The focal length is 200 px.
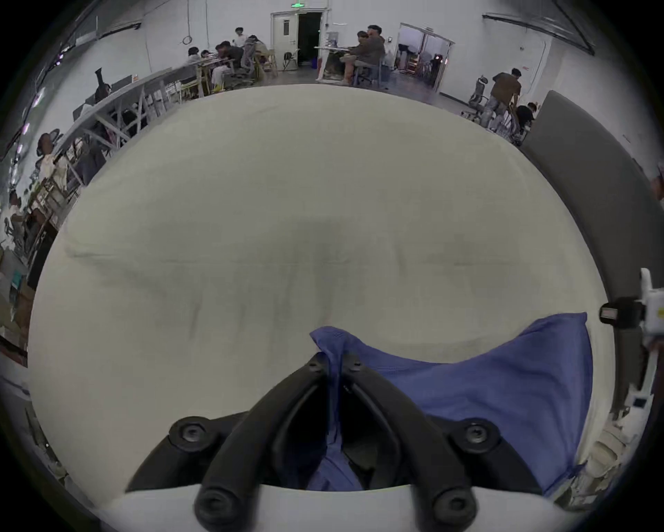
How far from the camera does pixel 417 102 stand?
640mm

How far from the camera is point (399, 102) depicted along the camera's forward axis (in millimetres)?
582

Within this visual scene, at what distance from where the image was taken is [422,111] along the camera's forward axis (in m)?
0.546

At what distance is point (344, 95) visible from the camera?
1.744ft

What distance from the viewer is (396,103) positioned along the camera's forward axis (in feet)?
1.841
